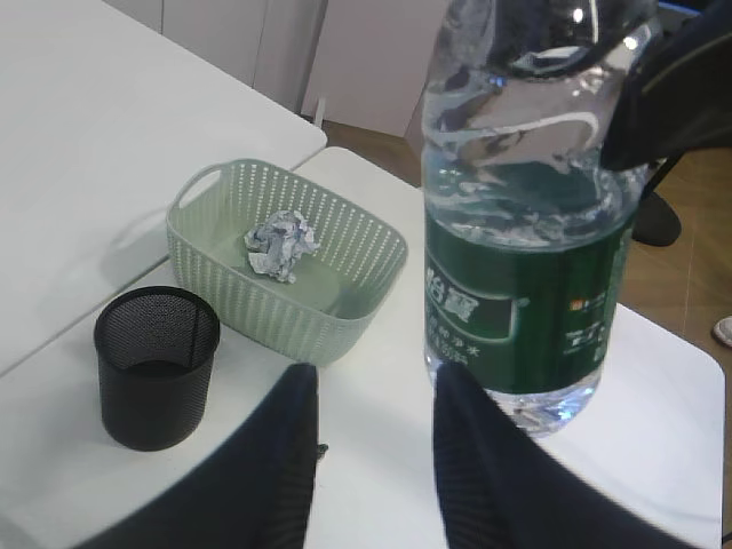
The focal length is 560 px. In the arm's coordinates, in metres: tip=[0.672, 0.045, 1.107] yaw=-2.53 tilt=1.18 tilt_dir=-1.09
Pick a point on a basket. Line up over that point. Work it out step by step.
Basket: at (311, 319)
Going straight down, the gripper lands: below the image
Gap right in the image: about 0.029 m
Gap up in the image: about 0.235 m
Image right, in the arm's axes = (cos(yaw), sin(yaw)) = (cos(-2.53), sin(-2.53)) = (-0.819, -0.574)
Image up, in the arm's axes = (-sin(yaw), cos(yaw)) = (0.574, -0.819)
Move = gap right * image right + gap up * image up = 0.029 * (-0.819, -0.574) + 0.235 * (0.574, -0.819) = (0.111, -0.209) m
Goal = tip + move = (0.672, 0.045) + (0.111, -0.209) = (0.783, -0.164) m
Distance to move = sqrt(0.111^2 + (-0.209)^2) = 0.237 m
Lined up to begin with (within 0.02 m)? 0.237 >= 0.02, so no
